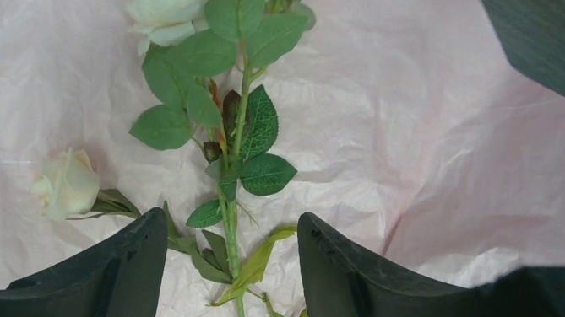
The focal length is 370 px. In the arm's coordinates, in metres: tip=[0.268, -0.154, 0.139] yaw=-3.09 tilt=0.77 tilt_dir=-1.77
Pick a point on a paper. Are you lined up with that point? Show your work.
Paper: pixel (438, 150)
Spot straight below the gripper: (193, 180)
Offset right in the image ≈ 0.199 m
Offset up in the image ≈ 0.021 m
Image right, in the arm's axes = (cos(yaw), sin(yaw)) = (cos(-3.09), sin(-3.09)) = (-0.999, -0.052)
Image up, in the arm's axes = (-sin(yaw), cos(yaw)) = (0.052, -0.999)
Move = offset right * image right + offset up * image up = 0.199 * (-0.999, -0.052) + 0.021 * (0.052, -0.999) = (-0.198, -0.031) m
Target = tip + move = (0.268, -0.154) + (-0.198, -0.031) = (0.070, -0.185) m
Distance to move = sqrt((-0.198)^2 + (-0.031)^2) = 0.200 m
Lined up (within 0.02 m)? 0.200 >= 0.02, so no
